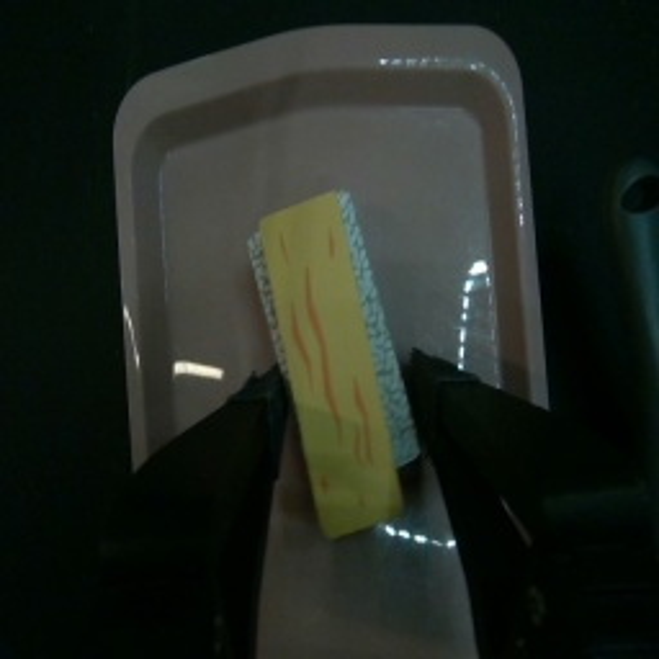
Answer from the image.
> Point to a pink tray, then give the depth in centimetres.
column 181, row 155, 14.2 cm
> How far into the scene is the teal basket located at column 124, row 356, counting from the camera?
I can't tell, because I don't see any teal basket.
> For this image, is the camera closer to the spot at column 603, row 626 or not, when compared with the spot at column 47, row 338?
yes
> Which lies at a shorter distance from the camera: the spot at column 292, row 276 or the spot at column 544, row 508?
The spot at column 544, row 508 is the nearer one.
